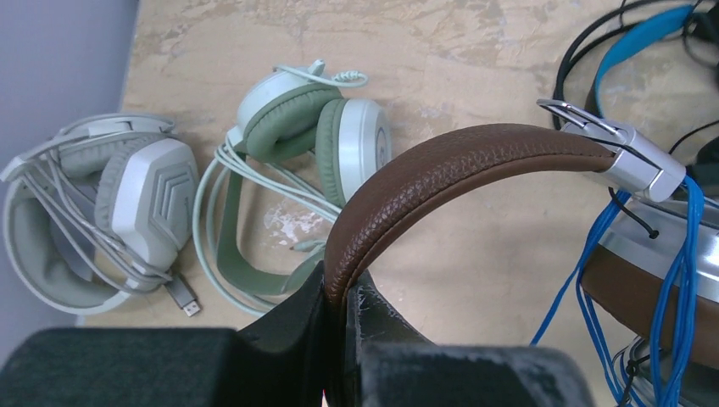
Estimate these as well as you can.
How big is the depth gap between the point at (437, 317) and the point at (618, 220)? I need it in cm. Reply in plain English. 18.8 cm behind.
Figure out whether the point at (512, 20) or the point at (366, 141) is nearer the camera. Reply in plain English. The point at (366, 141) is closer to the camera.
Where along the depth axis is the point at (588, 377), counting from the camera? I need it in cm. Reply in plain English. Close to 30.7 cm.
